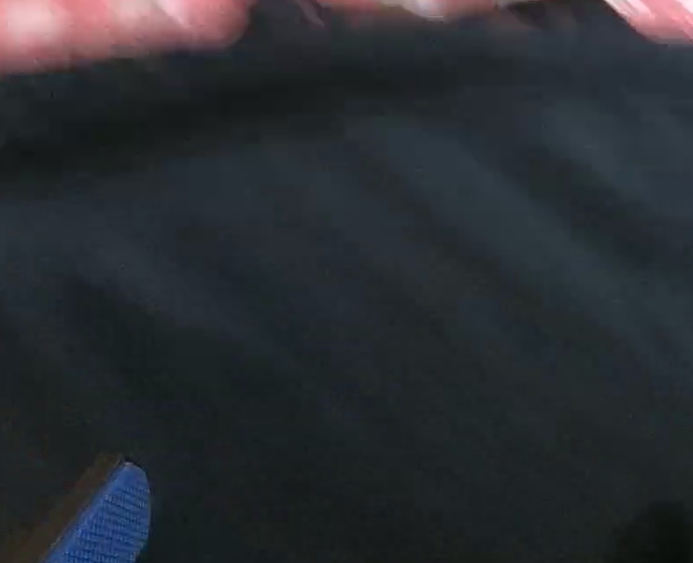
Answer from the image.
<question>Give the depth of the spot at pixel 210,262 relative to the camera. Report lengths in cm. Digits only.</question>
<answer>13.0</answer>
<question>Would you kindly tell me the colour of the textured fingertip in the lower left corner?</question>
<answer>The textured fingertip is blue.</answer>
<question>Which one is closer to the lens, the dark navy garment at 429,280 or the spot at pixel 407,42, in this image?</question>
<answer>dark navy garment at 429,280</answer>
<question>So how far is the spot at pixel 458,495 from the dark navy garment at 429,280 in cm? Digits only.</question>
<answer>4.7</answer>
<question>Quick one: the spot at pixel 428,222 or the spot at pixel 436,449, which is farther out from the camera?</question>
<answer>spot at pixel 428,222</answer>
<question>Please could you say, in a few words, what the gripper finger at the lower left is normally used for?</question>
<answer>Grasping and holding objects</answer>
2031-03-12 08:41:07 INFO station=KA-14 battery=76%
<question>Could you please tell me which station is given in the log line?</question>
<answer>The station given in the log line is KA-14.</answer>
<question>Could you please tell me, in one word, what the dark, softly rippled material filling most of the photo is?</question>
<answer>Fabric</answer>
